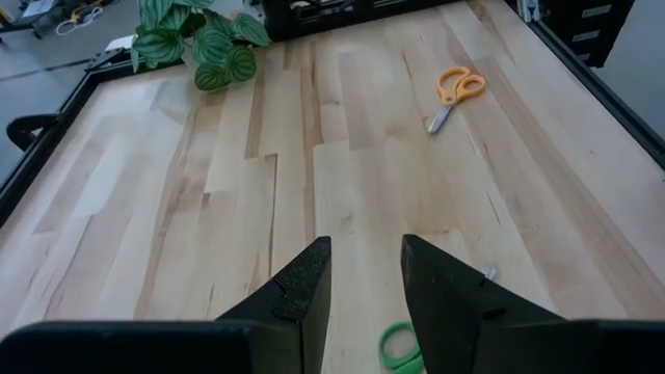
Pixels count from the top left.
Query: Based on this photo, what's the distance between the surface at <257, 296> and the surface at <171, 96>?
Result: 0.563 m
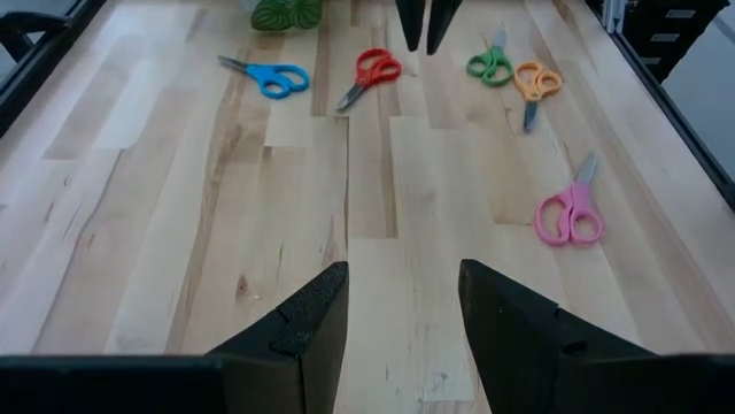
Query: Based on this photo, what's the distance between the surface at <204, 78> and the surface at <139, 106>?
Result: 0.079 m
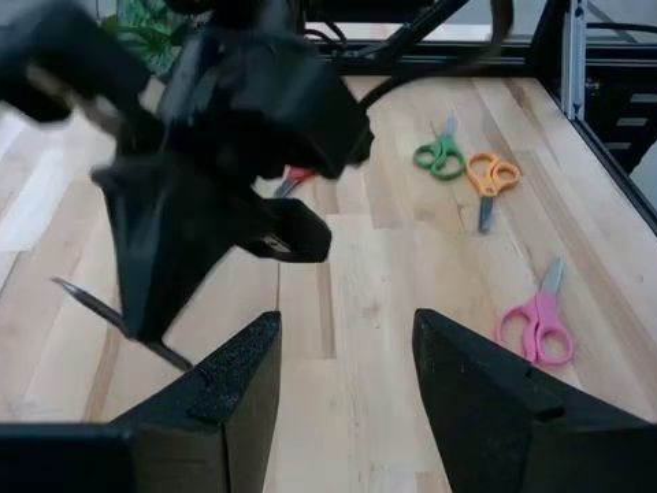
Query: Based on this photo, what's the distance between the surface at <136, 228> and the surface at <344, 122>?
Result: 0.099 m
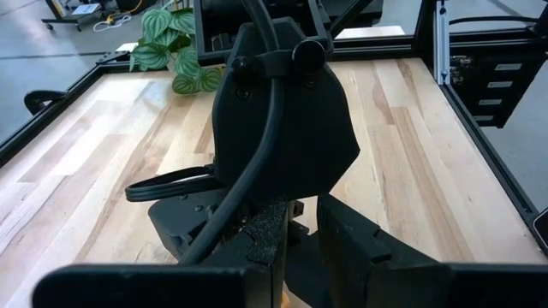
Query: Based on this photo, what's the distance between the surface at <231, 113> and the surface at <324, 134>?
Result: 0.038 m
